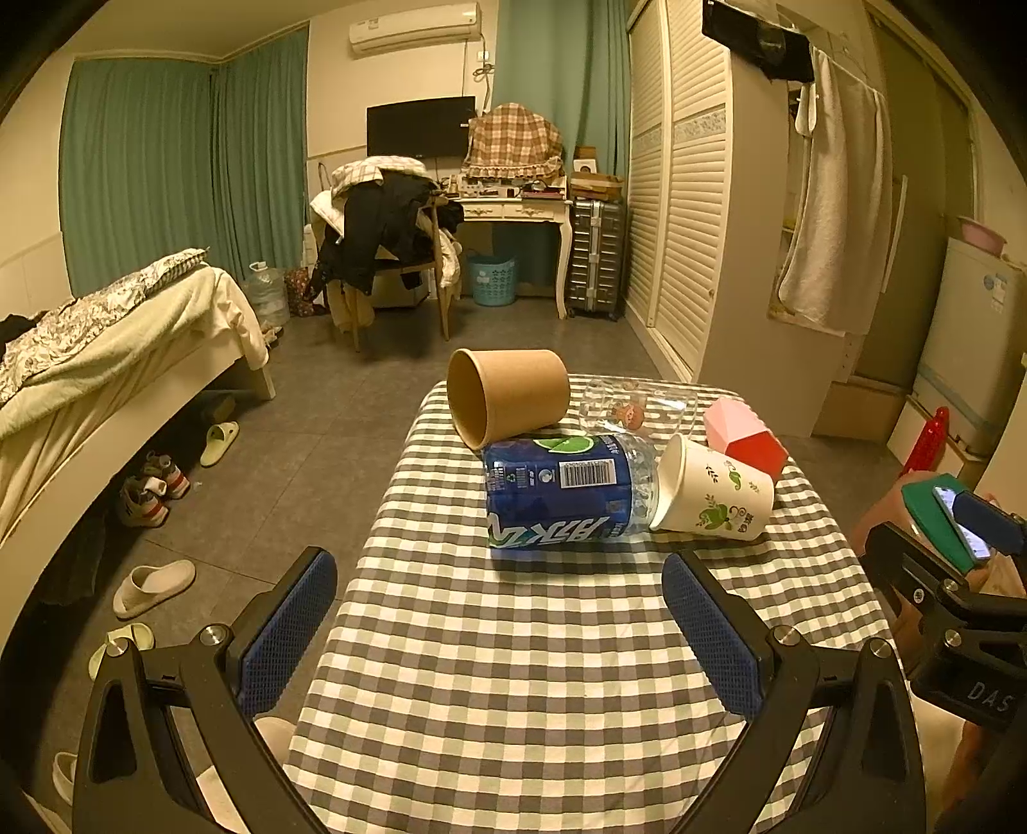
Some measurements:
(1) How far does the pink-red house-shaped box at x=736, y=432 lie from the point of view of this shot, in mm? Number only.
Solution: 276
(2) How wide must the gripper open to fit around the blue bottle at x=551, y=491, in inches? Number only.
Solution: 2.7
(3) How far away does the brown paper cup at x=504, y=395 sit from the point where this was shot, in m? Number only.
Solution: 0.312
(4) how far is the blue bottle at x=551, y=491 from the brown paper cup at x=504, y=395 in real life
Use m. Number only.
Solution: 0.110
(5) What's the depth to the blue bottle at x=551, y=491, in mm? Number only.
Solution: 228
